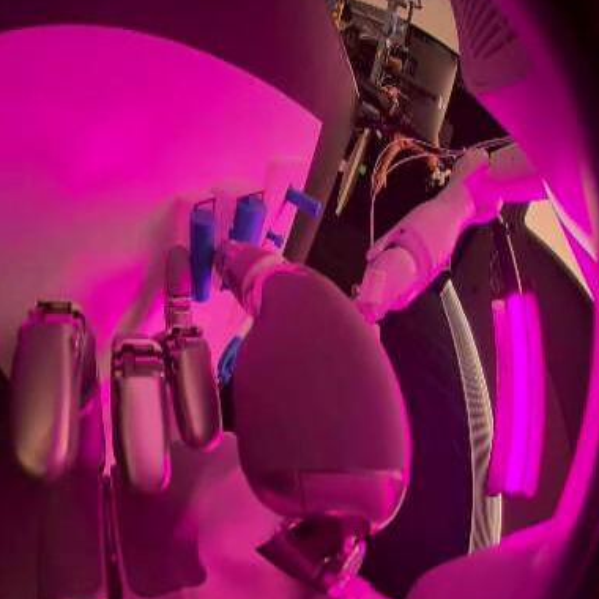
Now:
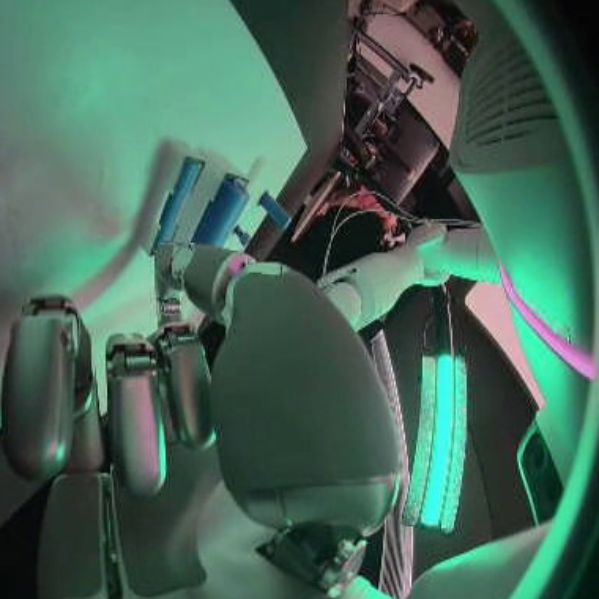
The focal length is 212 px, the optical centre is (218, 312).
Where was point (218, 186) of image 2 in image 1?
[234, 212]
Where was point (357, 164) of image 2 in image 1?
[381, 114]
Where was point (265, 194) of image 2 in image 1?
[290, 189]
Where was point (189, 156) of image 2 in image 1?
[200, 201]
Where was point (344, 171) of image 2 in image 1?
[371, 125]
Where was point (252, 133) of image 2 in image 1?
[258, 143]
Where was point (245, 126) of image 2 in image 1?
[247, 143]
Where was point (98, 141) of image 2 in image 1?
[119, 226]
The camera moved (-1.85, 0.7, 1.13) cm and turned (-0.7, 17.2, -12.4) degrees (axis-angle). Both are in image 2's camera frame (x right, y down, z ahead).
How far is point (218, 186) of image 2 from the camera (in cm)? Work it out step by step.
Match in image 1: (234, 212)
Lens distortion: too large to triangulate
Estimated depth ≈ 12.8 cm
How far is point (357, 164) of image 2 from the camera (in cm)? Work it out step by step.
Match in image 1: (381, 114)
Lens distortion: too large to triangulate
Estimated depth ≈ 52.5 cm
